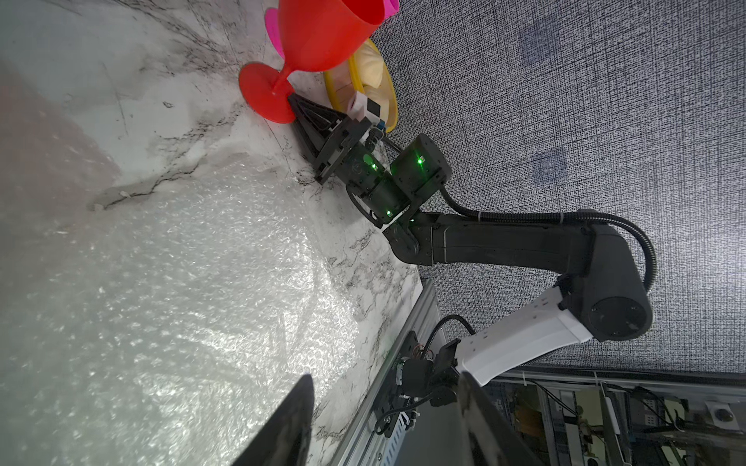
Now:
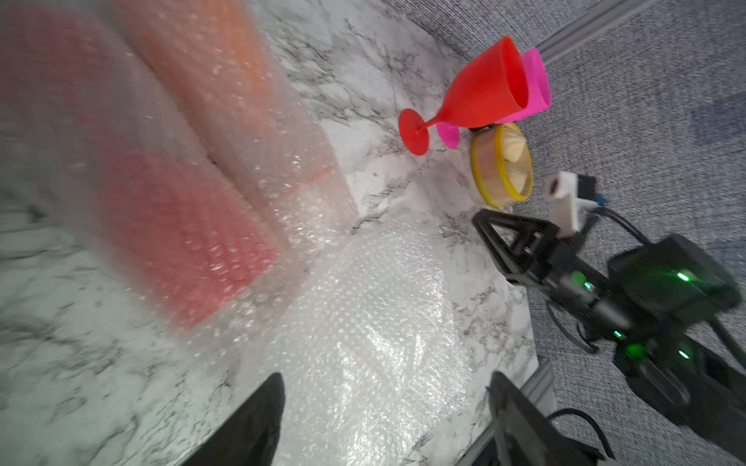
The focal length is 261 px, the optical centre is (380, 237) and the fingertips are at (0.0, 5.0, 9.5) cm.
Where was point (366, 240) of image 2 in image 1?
[166, 210]
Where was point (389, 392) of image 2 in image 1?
[255, 392]
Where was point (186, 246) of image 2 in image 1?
out of view
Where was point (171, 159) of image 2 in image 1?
out of view
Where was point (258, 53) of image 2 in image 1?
out of view
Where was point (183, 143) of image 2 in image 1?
out of view
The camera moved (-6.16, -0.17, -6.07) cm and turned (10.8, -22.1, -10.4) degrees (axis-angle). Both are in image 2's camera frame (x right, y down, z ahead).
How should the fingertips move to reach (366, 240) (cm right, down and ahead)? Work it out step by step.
Same point in image 1: (166, 210)
Lens distortion: small
Without the rotation = (166, 210) rotated by (-10.8, 22.1, 10.4) degrees = (302, 237)
Disparity in x = 302 − 366 = -64 px
Pixels from centre = 302 − 380 = -78 px
Depth = (focal length × move right − pixels from centre × move ahead) / disparity = (261 × (-6.16) − (-78) × (-6.07)) / (-64) = (-1607.76 − 473.46) / (-64) = -2081.22 / (-64) = 32.5 cm
Right of the camera = (x − centre x) × depth / focal length = (366 − 380) × 32.5 / 261 = -1.7 cm
Down from the camera = (y − centre y) × depth / focal length = (240 − 237) × 32.5 / 261 = 0.4 cm
From the fingertips = (right, down, depth) − fingertips = (-1.7, 0.4, 32.5) − (0.0, 5.0, 9.5) = (-1.7, -4.6, 23.0) cm
Between the fingers? no
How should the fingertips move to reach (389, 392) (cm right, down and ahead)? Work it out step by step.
Same point in image 1: (255, 392)
Lens distortion: small
Without the rotation = (255, 392) rotated by (-10.8, 22.1, 10.4) degrees = (327, 424)
Disparity in x = 327 − 389 = -62 px
Pixels from centre = 327 − 380 = -53 px
Depth = (focal length × move right − pixels from centre × move ahead) / disparity = (261 × (-6.16) − (-53) × (-6.07)) / (-62) = (-1607.76 − 321.71) / (-62) = -1929.47 / (-62) = 31.1 cm
Right of the camera ≈ 1.0 cm
Down from the camera ≈ 17.3 cm
From the fingertips = (right, down, depth) − fingertips = (1.0, 17.3, 31.1) − (0.0, 5.0, 9.5) = (1.0, 12.3, 21.6) cm
Between the fingers? no
